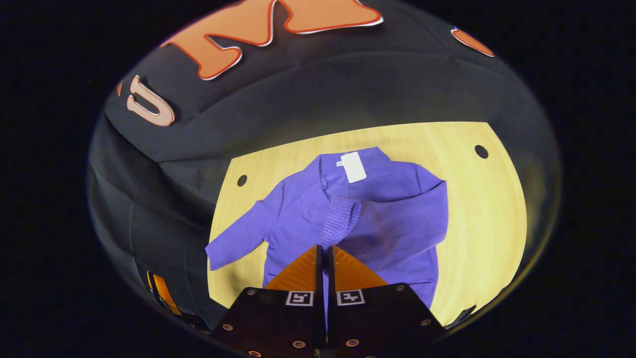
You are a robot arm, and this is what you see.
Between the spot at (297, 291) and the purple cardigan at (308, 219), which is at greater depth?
purple cardigan at (308, 219)
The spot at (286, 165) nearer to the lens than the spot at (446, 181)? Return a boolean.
False
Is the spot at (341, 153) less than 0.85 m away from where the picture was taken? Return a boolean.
True
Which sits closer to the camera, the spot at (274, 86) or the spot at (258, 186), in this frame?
spot at (274, 86)
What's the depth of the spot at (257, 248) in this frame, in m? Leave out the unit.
0.412
